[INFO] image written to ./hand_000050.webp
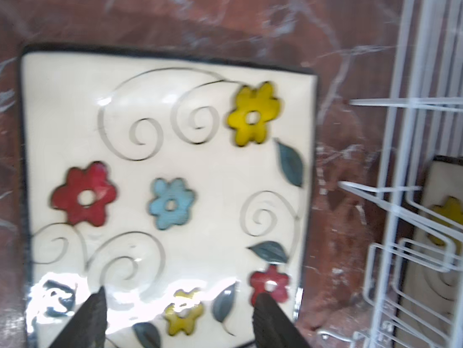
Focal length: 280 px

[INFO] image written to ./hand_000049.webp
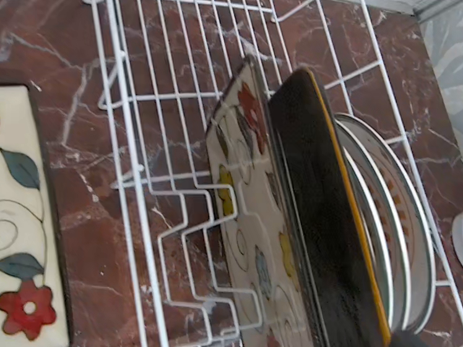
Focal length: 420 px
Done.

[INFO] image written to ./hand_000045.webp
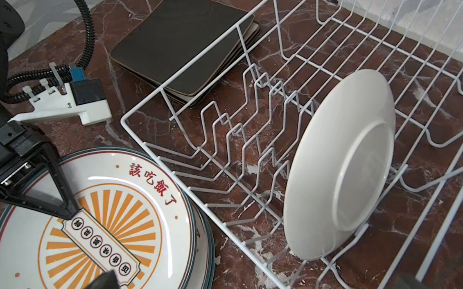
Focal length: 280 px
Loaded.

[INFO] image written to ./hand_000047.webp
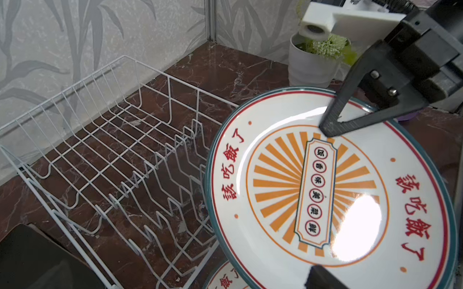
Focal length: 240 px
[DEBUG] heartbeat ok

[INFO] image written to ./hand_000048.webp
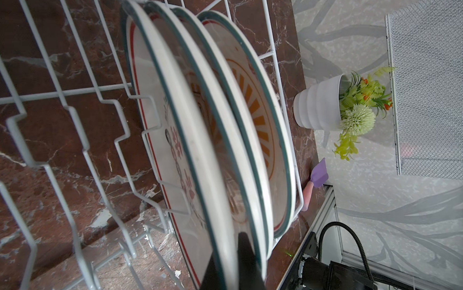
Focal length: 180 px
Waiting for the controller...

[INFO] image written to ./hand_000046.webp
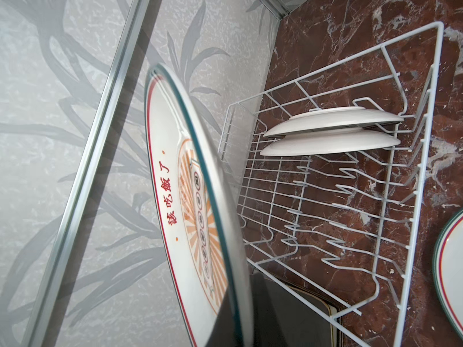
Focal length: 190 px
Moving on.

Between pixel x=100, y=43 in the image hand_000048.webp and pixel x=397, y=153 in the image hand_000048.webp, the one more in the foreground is pixel x=100, y=43 in the image hand_000048.webp.
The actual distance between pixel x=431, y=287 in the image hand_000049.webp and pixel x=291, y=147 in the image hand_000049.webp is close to 15 cm.
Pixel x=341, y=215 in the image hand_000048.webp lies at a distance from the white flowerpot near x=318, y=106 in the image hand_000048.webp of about 50 cm.
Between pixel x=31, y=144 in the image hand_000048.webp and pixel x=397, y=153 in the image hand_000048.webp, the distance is 62 cm.
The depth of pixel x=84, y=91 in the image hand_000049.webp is 39 cm.
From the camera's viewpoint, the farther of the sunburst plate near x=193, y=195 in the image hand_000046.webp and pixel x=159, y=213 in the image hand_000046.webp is pixel x=159, y=213 in the image hand_000046.webp.
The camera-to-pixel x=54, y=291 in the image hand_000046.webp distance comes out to 42 cm.
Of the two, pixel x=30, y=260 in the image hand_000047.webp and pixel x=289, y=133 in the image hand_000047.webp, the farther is pixel x=30, y=260 in the image hand_000047.webp.
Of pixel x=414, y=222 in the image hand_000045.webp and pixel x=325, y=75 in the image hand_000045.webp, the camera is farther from pixel x=325, y=75 in the image hand_000045.webp.
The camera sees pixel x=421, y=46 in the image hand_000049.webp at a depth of 80 cm.
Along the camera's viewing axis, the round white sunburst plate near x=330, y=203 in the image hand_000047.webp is 24 cm out.
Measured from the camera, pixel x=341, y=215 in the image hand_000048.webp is 70 cm away.
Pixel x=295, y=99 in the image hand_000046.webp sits 51 cm from the camera.
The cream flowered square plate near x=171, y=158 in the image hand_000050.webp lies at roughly 19 cm from the camera.
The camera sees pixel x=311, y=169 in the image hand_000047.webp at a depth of 25 cm.
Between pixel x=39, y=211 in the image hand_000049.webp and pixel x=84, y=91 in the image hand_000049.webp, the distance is 12 cm.
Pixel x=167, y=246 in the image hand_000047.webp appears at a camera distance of 39 cm.
